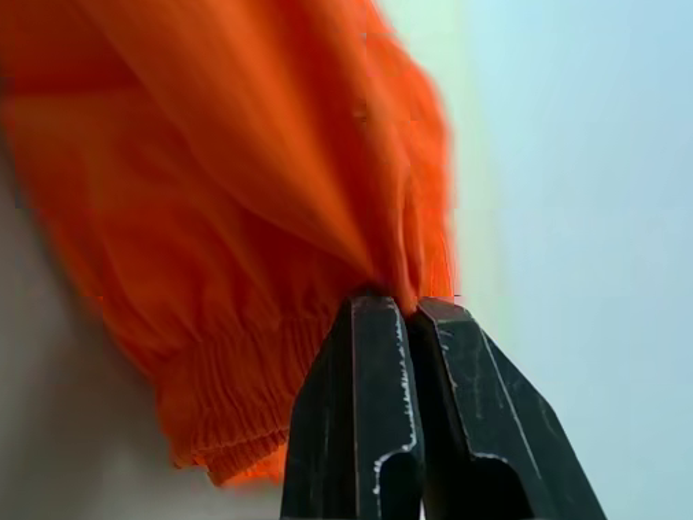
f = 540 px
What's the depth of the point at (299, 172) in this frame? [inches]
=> Around 3.5 inches.
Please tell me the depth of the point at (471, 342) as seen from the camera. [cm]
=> Around 7.1 centimeters.
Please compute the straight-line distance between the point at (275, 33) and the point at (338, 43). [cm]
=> Around 1.1 centimeters.
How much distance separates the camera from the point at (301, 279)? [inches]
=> Around 4.2 inches.
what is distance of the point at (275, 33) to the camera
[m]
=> Around 0.091 meters.
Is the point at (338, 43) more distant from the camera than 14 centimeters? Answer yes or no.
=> No.
